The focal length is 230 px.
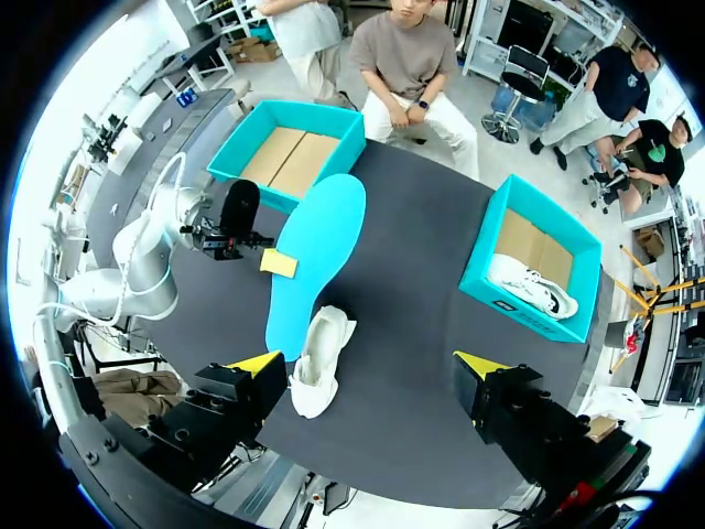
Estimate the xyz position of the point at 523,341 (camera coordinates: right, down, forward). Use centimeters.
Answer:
(42.5, 19.3, 51.7)

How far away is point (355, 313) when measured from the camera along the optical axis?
55.3 centimetres

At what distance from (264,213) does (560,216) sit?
2.754ft

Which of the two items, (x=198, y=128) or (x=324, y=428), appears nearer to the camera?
(x=324, y=428)

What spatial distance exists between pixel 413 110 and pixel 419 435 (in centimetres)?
128.3

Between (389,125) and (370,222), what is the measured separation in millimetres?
726

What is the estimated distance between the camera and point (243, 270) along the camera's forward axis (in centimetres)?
58.4

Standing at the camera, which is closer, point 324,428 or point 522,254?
point 324,428

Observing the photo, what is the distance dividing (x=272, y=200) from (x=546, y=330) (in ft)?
2.581

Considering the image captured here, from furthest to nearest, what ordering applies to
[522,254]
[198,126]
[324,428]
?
1. [198,126]
2. [522,254]
3. [324,428]

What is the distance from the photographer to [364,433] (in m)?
0.494

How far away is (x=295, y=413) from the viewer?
0.509m

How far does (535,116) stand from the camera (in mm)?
1423

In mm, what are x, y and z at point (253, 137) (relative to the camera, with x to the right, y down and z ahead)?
(-386, -446, 605)

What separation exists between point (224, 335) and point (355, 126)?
2.208 feet

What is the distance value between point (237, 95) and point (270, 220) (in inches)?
61.79

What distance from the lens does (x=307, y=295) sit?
0.860 feet

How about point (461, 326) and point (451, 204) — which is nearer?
point (461, 326)

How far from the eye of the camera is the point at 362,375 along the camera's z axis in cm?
52.5

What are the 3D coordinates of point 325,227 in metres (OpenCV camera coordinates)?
(-0.049, -0.048, 0.247)

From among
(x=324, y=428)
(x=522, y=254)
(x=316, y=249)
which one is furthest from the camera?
(x=522, y=254)

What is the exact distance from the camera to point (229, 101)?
843mm

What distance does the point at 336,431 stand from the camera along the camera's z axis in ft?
1.630
